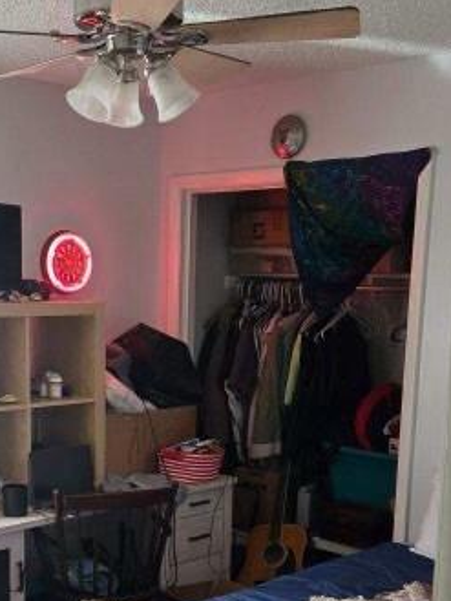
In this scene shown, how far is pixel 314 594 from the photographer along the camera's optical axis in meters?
2.93

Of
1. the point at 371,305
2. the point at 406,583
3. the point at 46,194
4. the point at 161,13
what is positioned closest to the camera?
the point at 161,13

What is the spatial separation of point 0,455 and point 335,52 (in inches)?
79.1

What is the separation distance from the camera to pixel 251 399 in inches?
176

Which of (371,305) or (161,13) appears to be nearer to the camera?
(161,13)

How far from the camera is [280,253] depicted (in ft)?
16.4

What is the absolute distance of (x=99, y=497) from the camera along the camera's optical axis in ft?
10.7

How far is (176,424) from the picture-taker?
14.1 ft

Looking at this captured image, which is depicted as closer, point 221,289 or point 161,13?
point 161,13

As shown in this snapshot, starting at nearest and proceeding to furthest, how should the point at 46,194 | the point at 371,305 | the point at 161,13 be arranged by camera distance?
1. the point at 161,13
2. the point at 46,194
3. the point at 371,305

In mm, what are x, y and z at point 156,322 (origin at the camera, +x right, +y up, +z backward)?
(-347, -114, -4584)

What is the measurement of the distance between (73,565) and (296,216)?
173 centimetres

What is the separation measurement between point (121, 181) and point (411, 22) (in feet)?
5.38

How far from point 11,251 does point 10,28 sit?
83 cm

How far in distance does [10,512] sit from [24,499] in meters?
0.07

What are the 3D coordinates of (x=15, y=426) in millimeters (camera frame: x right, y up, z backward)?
(-847, -503, -3607)

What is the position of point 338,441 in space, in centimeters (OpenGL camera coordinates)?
(55, -69, -447)

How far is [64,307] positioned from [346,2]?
1504 mm

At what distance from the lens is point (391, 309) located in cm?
477

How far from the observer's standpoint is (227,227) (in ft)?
17.0

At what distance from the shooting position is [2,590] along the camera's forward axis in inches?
129

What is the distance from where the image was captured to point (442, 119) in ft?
12.3

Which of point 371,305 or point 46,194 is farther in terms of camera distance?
point 371,305
